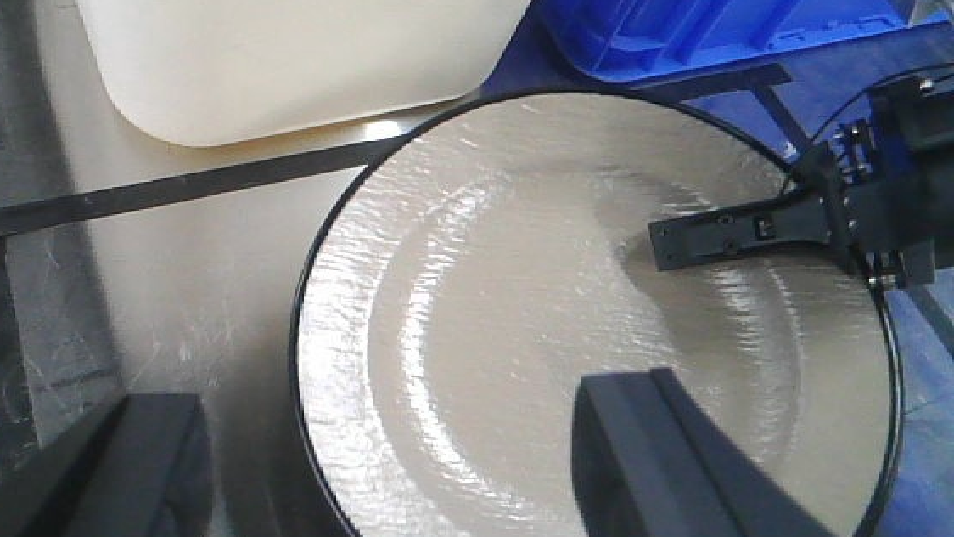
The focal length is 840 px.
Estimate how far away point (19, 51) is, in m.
0.46
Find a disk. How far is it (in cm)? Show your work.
Location: (547, 349)
Endpoints: (334, 495), (787, 255)
Span in the image = sqrt((787 - 334)^2 + (495 - 255)^2) = 513 px
Actual span: about 21.1 cm
Distance = focal length * actual span / span in the image = 840 * 21.1 / 513 = 34.5 cm
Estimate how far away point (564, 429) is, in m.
0.33
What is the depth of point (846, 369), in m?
0.34
